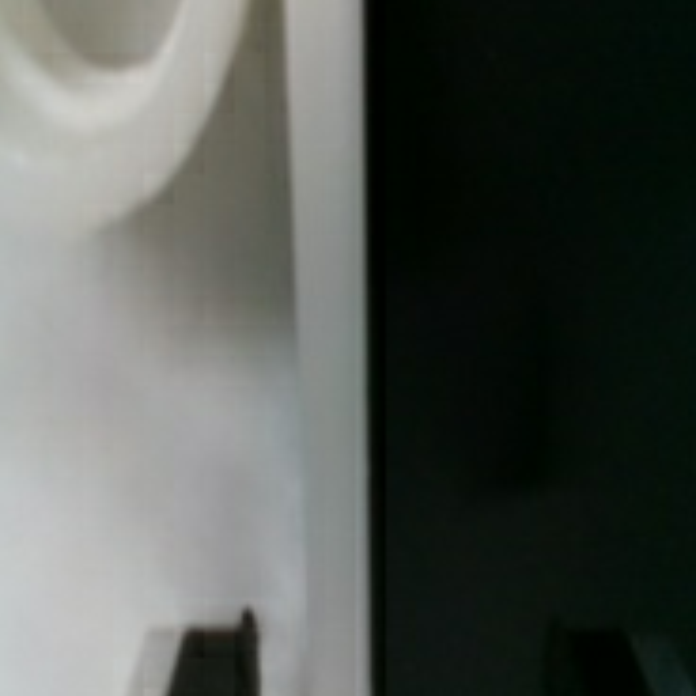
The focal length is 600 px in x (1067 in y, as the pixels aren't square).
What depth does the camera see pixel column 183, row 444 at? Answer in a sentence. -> Its depth is about 3.6 inches.
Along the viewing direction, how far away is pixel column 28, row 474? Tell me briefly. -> About 3.5 inches.
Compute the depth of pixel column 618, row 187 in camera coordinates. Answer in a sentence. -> The camera is 3.6 inches from pixel column 618, row 187.
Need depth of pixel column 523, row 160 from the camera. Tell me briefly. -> About 3.5 inches from the camera.
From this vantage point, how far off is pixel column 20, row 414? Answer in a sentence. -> It's about 3.4 inches away.
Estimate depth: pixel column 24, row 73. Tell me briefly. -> Estimated at 3.0 inches.
